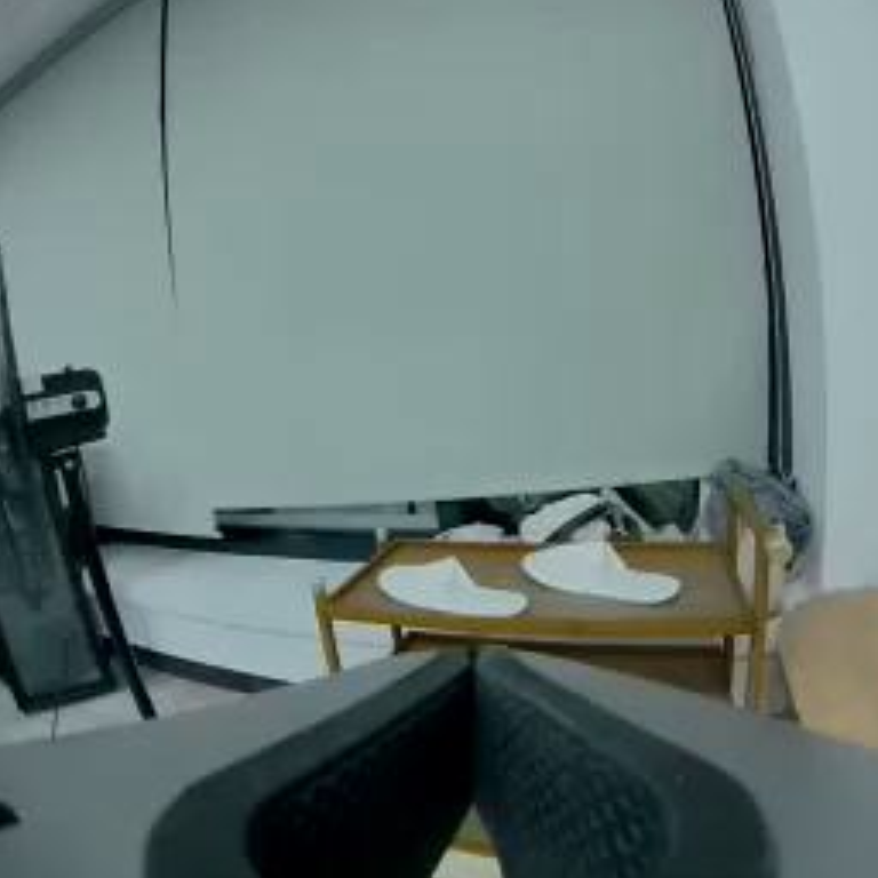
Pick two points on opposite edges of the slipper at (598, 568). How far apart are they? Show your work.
True size ≈ 24.4 cm
Endpoints: (527, 556), (676, 581)
Apparent size = √((676 - 527)² + (581 - 556)²) = 151 px
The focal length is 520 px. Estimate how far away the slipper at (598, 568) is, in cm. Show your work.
Distance from the camera = focal length · true size / apparent size = 520 · 24.4 / 151 = 84.0 cm
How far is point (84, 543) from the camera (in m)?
0.91
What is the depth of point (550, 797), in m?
0.08
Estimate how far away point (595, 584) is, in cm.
75.5
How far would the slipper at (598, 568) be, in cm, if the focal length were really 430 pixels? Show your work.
Distance from the camera = focal length · true size / apparent size = 430 · 24.4 / 151 = 69.5 cm
